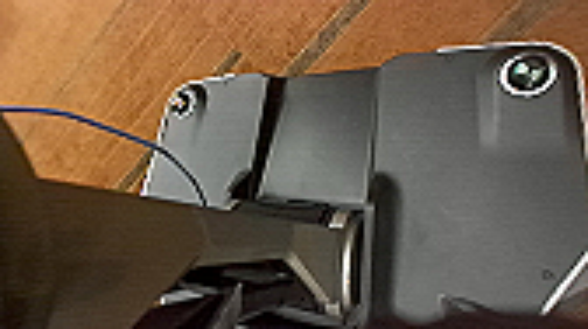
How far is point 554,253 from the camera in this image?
13.23 inches

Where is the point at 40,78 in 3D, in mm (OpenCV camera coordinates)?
(-1019, -345, 1271)

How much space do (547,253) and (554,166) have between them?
0.097 m

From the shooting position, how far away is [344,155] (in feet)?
1.559

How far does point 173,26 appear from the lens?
3.350 ft

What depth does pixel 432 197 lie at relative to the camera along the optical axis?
385 mm

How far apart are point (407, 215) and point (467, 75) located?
0.197m

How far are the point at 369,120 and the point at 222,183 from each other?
0.254m

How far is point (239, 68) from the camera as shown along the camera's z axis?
88.6 centimetres

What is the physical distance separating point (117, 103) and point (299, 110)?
807 millimetres

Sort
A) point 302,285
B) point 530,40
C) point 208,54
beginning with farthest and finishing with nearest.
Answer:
point 208,54
point 530,40
point 302,285

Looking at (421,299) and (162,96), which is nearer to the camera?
(421,299)

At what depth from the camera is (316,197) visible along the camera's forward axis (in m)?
0.473

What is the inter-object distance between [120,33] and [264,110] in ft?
2.925

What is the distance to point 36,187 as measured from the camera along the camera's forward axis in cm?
11.2

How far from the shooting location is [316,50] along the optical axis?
2.611 feet

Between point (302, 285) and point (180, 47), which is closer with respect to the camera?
point (302, 285)

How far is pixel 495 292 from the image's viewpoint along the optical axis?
0.345 meters

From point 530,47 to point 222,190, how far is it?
46.2cm

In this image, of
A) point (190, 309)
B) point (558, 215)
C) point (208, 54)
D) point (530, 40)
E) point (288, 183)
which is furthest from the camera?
point (208, 54)

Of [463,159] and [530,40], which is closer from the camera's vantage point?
[463,159]

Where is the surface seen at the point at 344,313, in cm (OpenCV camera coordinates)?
(5.5, 16.0, 33.8)

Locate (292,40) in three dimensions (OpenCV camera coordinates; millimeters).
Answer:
(-3, -326, 829)
